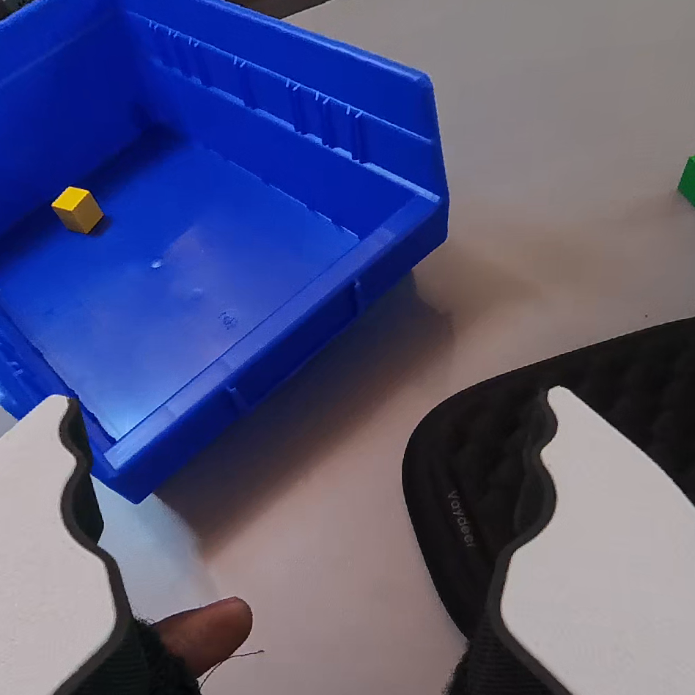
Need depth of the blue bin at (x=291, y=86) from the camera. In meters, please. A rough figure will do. 0.33 m.
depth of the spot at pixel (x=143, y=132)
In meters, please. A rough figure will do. 0.47 m.
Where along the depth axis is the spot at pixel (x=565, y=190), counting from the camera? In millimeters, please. 361 mm.
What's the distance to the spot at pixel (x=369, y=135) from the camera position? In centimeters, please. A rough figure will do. 31 cm.
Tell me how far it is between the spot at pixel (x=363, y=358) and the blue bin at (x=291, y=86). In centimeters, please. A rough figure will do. 15 cm.
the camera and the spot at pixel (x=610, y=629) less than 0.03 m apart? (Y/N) N.
